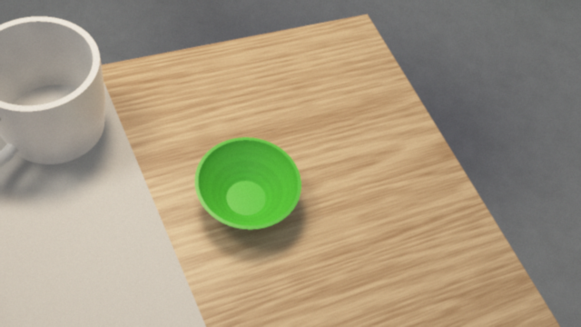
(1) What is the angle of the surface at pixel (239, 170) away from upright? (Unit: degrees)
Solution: 45
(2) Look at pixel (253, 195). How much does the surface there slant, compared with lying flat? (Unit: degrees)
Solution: 0
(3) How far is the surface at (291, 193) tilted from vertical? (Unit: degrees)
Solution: 35
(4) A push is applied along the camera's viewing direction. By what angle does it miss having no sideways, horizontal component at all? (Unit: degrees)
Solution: 34
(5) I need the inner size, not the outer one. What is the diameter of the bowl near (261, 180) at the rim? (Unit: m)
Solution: 0.080
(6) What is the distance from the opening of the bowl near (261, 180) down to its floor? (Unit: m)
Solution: 0.027
